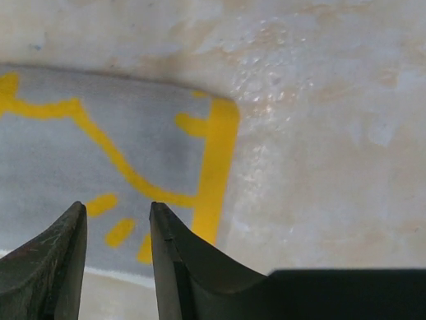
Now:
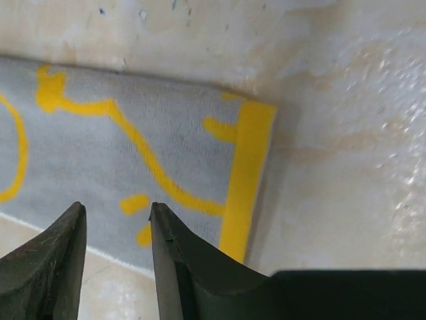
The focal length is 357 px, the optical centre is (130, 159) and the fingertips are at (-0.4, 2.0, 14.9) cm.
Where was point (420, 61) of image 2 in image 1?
[303, 41]
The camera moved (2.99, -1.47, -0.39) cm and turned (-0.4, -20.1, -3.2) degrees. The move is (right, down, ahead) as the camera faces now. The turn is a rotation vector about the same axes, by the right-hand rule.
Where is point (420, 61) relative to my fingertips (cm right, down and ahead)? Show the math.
In image 1: (303, 41)
Lens distortion: small
With the camera's turn undone = (303, 41) rotated by (0.4, 20.1, 3.2) degrees = (510, 19)
Disparity in x = 510 - 420 = 90 px
Pixels from centre = 510 - 130 = 380 px
Depth = (focal length × move right - pixels from centre × move ahead) / disparity = (357 × 2.99 - 380 × (-0.39)) / 90 = (1067.43 - (-148.2)) / 90 = 1215.63 / 90 = 13.5 cm
Right of the camera ≈ 11.1 cm
Down from the camera ≈ -3.8 cm
From the fingertips = (right, down, depth) - fingertips = (11.1, -3.8, 13.5) - (-0.4, 2.0, 14.9) = (11.5, -5.8, -1.4) cm
Would closing now pinch that exact spot? no
